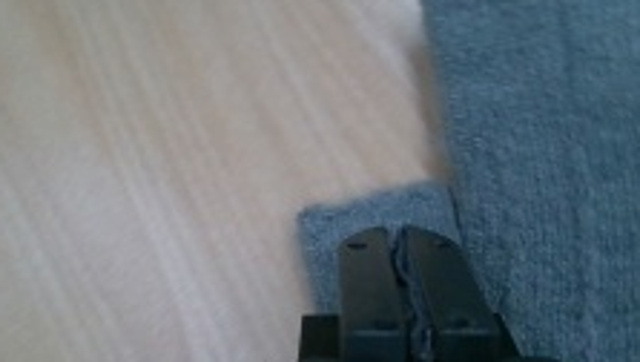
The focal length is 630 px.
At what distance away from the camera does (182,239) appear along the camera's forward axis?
12.4 cm

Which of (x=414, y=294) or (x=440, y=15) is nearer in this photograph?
(x=414, y=294)

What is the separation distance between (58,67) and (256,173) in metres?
0.050

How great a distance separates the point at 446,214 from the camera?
101 mm

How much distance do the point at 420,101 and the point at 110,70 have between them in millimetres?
65

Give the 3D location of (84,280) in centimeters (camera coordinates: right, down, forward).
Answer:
(-4.7, 2.0, 12.4)

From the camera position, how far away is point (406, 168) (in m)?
0.121

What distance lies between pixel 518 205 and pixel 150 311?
7.2 centimetres

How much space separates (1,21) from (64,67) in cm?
1.9

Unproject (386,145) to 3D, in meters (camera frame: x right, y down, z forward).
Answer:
(0.013, -0.007, 0.123)

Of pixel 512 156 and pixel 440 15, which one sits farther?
pixel 440 15

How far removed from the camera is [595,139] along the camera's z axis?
9.7 centimetres

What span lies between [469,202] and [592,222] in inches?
0.74

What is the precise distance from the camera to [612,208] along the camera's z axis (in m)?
0.094

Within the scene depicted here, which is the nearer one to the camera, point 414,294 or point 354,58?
point 414,294

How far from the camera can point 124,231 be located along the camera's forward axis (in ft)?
0.412

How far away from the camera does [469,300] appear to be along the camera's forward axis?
0.237ft

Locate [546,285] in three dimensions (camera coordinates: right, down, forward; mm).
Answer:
(34, 16, 93)

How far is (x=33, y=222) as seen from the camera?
12.9 centimetres

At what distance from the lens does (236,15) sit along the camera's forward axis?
0.134 m
